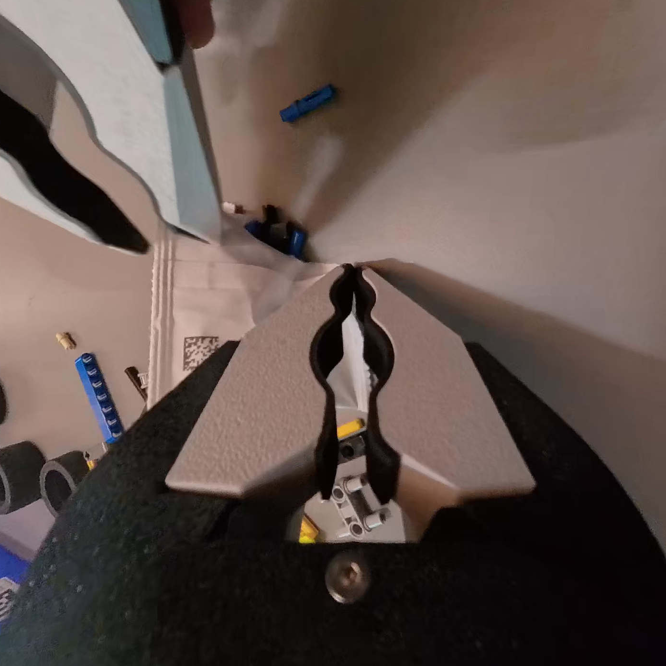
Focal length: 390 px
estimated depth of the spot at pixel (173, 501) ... 66 mm.
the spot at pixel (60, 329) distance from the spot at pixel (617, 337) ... 296 mm.
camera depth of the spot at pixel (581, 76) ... 108 mm.
